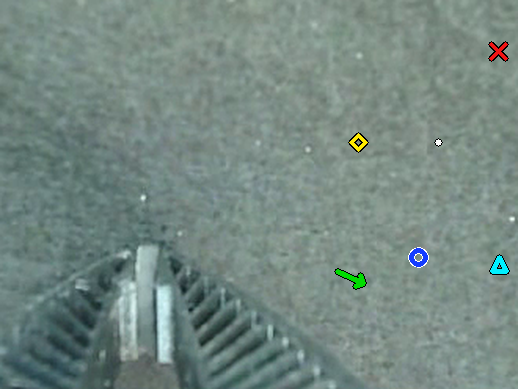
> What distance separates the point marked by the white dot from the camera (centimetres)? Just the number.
15.4
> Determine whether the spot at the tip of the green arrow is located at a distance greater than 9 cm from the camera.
yes
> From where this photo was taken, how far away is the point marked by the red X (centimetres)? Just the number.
14.8
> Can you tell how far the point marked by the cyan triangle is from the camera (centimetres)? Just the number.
16.7
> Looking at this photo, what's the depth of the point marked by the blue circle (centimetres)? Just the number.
16.5
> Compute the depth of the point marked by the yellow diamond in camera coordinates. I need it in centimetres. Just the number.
15.2
